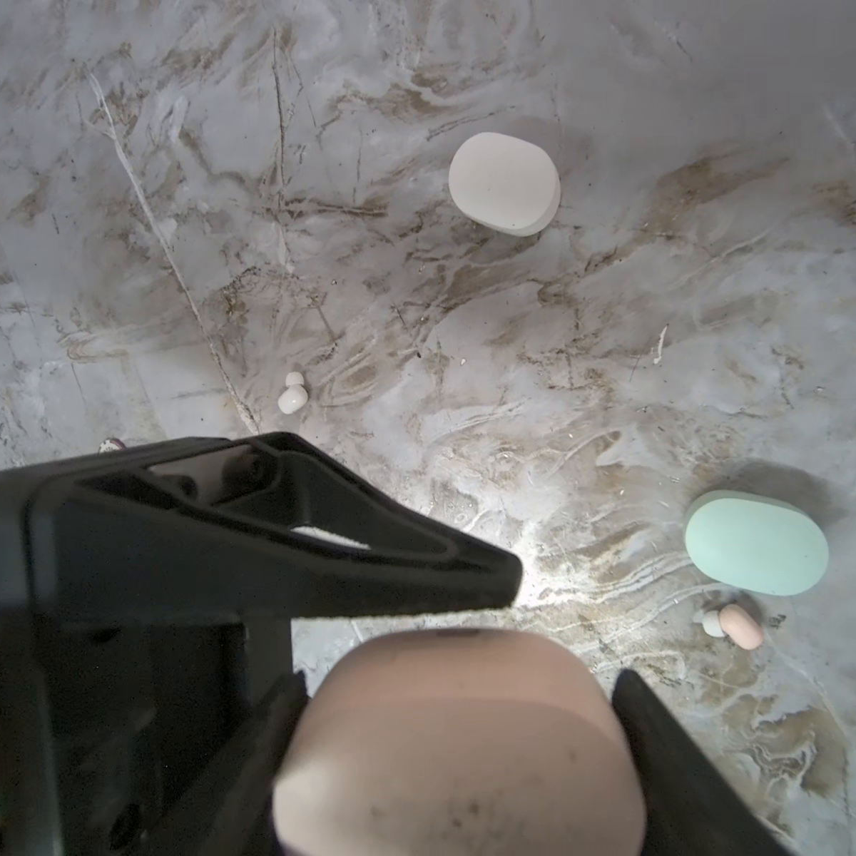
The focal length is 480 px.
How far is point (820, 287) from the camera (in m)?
0.225
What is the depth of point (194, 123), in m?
0.345
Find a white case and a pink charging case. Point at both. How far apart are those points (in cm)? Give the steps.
White case: pixel (503, 182), depth ≈ 24.8 cm
Pink charging case: pixel (460, 740), depth ≈ 7.3 cm
Offset across the image ≈ 16.4 cm
Depth offset = 24.8 − 7.3 = 17.5 cm
Total distance = √(offset across the image² + depth offset²) = √(16.4² + 17.5²) = 24.0 cm
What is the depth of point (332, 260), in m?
0.317
